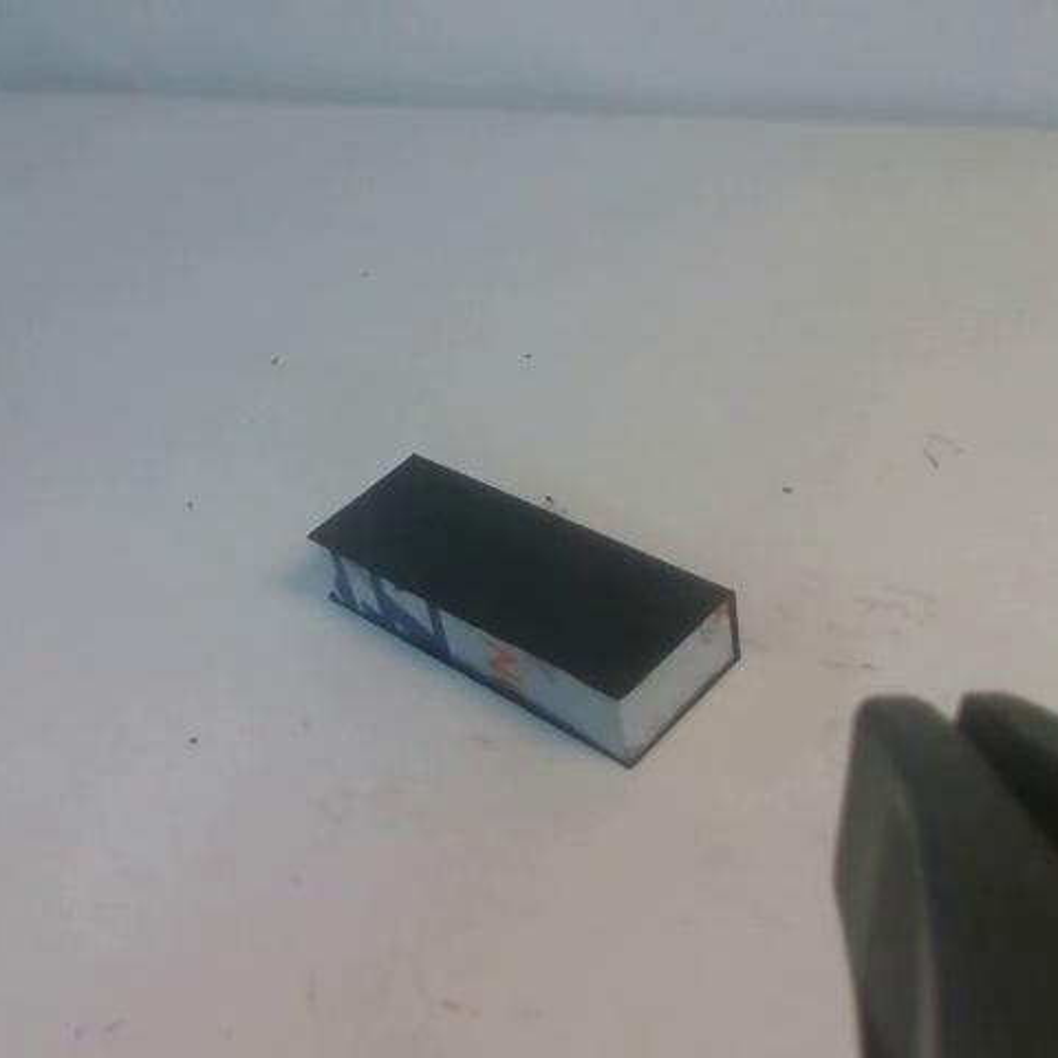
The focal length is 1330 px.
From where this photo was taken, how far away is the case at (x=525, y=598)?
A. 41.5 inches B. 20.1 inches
B
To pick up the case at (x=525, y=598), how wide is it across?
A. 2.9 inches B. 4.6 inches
A
